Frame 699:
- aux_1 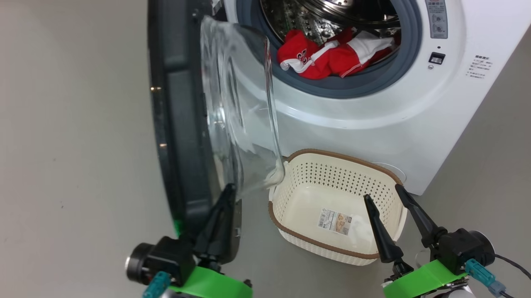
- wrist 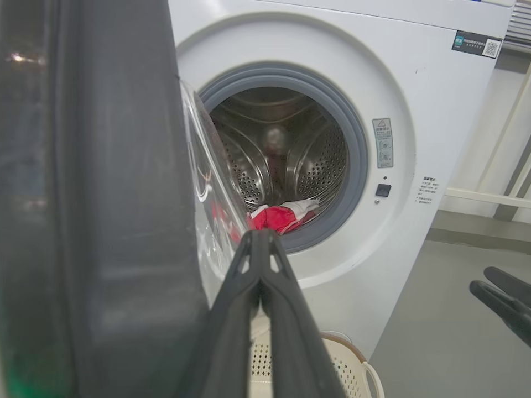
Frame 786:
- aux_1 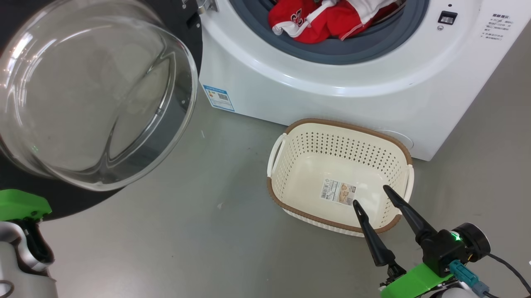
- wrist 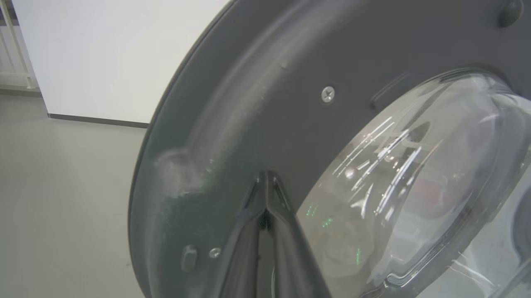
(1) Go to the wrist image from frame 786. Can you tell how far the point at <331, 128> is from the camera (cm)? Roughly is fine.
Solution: 11cm
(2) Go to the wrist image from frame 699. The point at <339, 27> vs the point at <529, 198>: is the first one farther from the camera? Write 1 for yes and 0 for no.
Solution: 0
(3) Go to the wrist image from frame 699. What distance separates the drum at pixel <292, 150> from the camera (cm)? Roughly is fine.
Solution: 79cm
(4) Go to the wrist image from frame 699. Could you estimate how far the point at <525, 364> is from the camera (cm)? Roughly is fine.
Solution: 69cm
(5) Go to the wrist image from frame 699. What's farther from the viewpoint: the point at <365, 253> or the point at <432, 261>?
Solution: The point at <432, 261>
